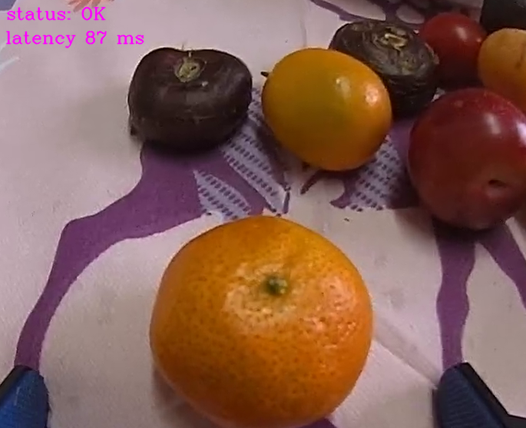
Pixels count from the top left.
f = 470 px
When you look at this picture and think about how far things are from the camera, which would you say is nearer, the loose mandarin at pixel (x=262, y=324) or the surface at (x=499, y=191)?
the loose mandarin at pixel (x=262, y=324)
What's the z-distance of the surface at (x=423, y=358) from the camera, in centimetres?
11.7 centimetres
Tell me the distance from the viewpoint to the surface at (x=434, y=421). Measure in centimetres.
10.7 centimetres
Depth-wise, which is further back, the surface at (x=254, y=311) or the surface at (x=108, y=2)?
the surface at (x=108, y=2)
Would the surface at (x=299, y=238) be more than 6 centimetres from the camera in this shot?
yes
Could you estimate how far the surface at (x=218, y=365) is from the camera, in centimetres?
8.2 centimetres
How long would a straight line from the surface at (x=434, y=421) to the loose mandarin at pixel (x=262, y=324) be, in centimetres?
6.1 centimetres
